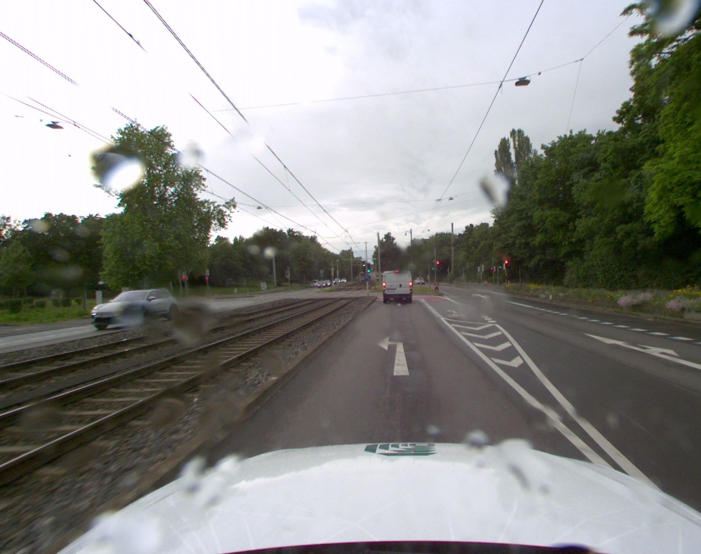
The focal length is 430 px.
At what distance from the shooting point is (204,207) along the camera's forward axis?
135ft

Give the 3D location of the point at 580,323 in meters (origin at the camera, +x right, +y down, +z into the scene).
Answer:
(7.74, 1.55, 13.62)

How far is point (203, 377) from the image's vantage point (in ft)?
26.5

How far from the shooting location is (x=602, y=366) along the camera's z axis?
6991 millimetres

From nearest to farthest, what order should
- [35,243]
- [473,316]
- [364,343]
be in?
[364,343] < [473,316] < [35,243]

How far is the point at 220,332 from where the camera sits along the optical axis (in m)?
16.6

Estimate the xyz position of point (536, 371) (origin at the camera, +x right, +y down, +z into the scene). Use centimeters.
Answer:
(309, 154, 678)

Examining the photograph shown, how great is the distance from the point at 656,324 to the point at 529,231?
24.3 m

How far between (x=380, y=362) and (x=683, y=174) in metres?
14.3

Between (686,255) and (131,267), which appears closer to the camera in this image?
(686,255)

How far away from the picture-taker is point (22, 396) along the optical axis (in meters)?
7.30

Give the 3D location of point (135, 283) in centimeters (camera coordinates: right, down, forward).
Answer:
(-1852, 59, 3973)

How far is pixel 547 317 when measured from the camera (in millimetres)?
16247

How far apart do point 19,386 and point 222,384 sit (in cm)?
379

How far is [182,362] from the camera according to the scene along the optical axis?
33.2 feet

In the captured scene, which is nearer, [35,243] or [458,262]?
[458,262]

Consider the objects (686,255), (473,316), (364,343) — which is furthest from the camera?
(686,255)

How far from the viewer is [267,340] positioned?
13382 millimetres

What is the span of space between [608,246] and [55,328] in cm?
2942

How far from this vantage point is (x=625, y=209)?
21.2 m

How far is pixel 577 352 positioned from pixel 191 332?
1397cm

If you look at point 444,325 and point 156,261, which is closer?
point 444,325

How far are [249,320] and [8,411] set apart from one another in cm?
1398
